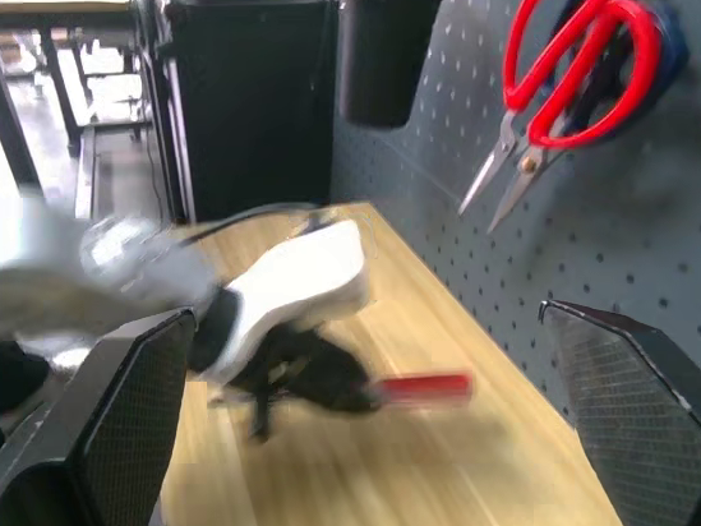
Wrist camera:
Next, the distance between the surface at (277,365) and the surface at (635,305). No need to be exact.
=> 21 cm
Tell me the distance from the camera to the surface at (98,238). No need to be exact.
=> 24 cm
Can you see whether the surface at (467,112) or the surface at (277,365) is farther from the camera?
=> the surface at (467,112)
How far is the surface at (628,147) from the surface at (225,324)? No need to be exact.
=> 24 cm
